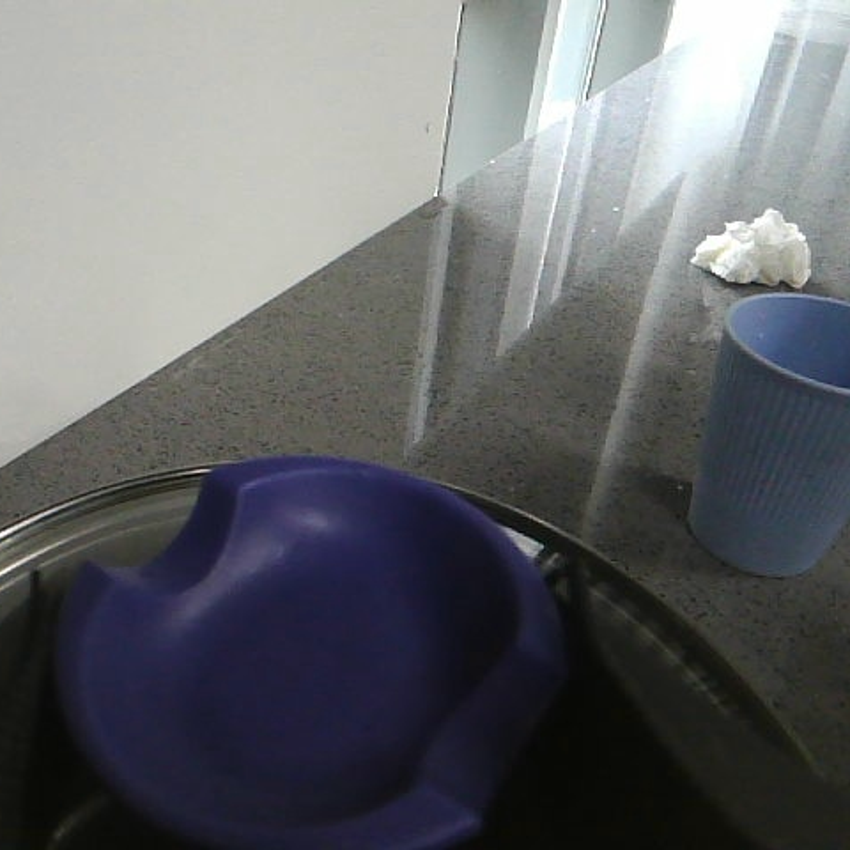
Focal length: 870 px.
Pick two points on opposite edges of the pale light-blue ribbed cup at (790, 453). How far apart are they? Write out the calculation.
True span ≈ 12.3 cm
Endpoints: (771, 574), (817, 297)
Apparent span = sqrt((817 - 771)^2 + (574 - 297)^2) = 281 px
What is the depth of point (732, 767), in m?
0.08
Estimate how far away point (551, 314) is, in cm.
59.4
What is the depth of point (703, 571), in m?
0.39
